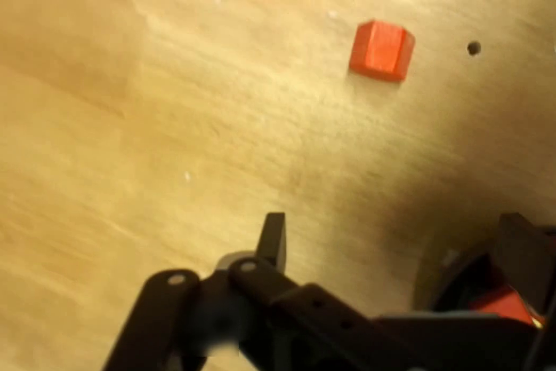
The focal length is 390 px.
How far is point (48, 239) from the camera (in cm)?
31.6
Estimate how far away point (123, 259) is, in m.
0.313
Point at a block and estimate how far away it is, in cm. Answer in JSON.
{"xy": [381, 53], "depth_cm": 24.6}
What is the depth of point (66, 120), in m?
0.302
